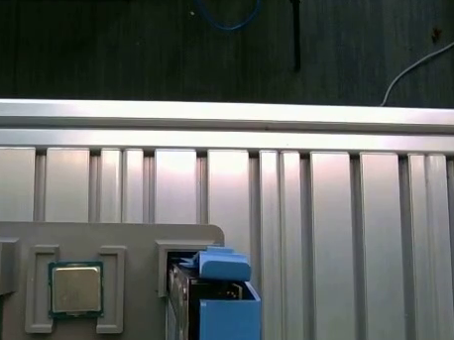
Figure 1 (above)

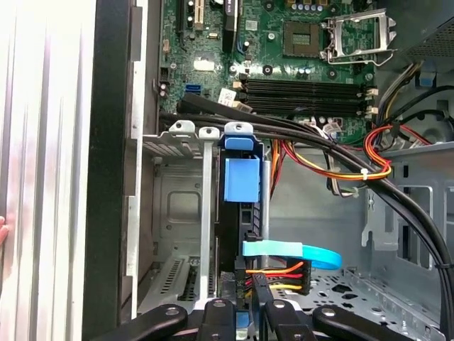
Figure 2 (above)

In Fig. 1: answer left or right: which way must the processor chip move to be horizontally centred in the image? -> Right.
